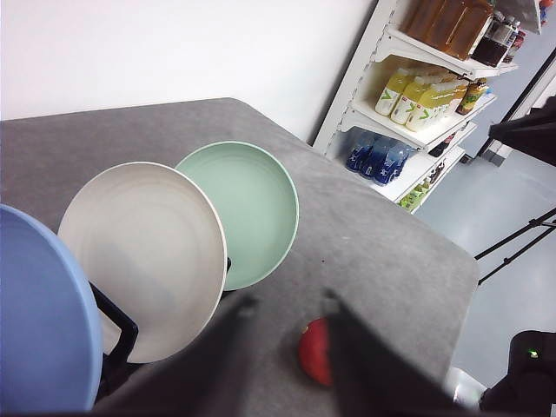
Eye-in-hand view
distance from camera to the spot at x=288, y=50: 127 cm
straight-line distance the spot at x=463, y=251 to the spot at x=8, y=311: 87 cm
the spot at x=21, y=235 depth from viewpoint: 30 cm
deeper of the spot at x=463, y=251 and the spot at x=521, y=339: the spot at x=463, y=251
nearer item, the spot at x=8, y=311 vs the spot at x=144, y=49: the spot at x=8, y=311
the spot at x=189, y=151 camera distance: 82 cm
